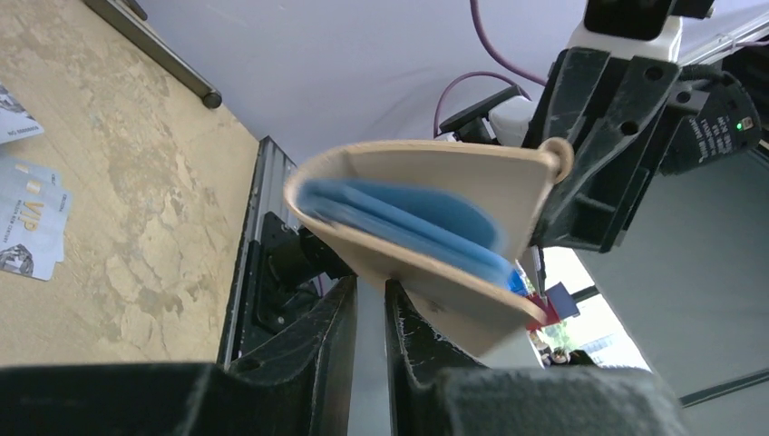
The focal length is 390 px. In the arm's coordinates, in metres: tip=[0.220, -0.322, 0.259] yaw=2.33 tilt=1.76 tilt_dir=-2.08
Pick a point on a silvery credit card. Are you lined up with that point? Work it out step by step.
Silvery credit card: pixel (35, 202)
Where the gripper would land if lowered vertically: (369, 285)
Offset right in the picture ~ -0.112 m
Offset up in the picture ~ 0.157 m
Picture right, in the arm's axes = (cos(yaw), sin(yaw)) = (cos(2.33), sin(2.33)) = (-0.688, 0.725)
Picture up, in the arm's axes = (-sin(yaw), cos(yaw)) = (-0.725, -0.688)
Move = offset right * picture right + offset up * picture up = -0.112 * (-0.688, 0.725) + 0.157 * (-0.725, -0.688) = (-0.037, -0.189) m
New position = tip + move = (0.220, -0.322) + (-0.037, -0.189) = (0.183, -0.511) m
Distance to move = sqrt((-0.037)**2 + (-0.189)**2) = 0.193 m
Lined up (within 0.02 m)? 0.193 >= 0.02, so no
